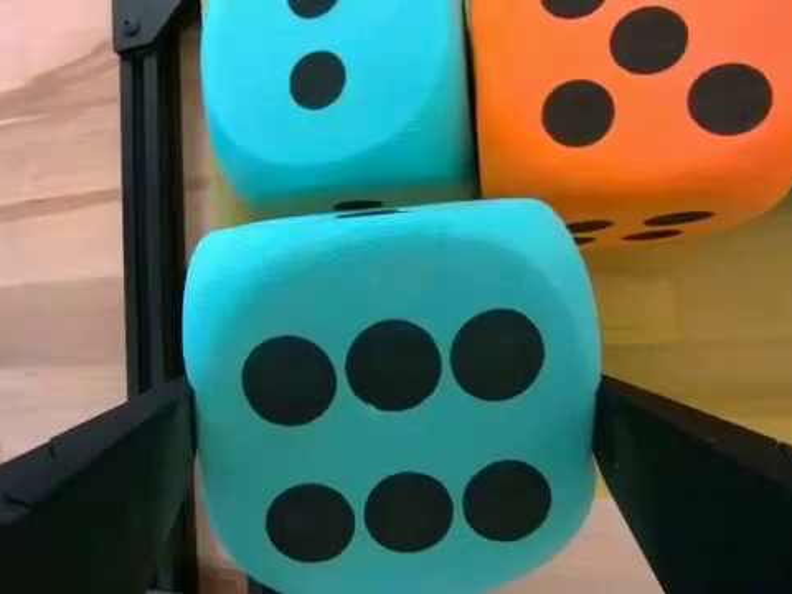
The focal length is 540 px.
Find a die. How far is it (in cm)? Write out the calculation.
Location: (395, 357)
Endpoints: (198, 421), (595, 385)
Size in the image = √((595 - 198)² + (421 - 385)²) = 399 px
Real size ≈ 7.5 cm
Depth = focal length · real size / size in the image = 540 · 7.5 / 399 = 10.2 cm
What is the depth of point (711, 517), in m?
0.074
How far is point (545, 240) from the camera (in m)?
0.098
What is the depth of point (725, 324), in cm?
19.2
